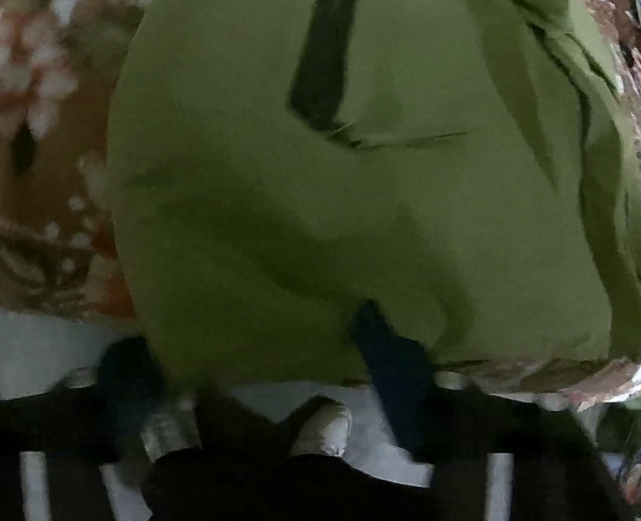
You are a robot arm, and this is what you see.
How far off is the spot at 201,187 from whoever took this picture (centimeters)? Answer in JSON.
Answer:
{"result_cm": 11.2}
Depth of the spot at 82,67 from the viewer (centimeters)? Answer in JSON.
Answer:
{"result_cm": 11.2}
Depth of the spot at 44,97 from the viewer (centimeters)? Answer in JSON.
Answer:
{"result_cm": 10.8}
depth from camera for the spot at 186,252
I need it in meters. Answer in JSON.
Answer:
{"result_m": 0.112}
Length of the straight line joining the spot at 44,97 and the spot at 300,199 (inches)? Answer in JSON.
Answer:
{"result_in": 4.5}
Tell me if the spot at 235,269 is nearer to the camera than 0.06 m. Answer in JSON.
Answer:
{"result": false}
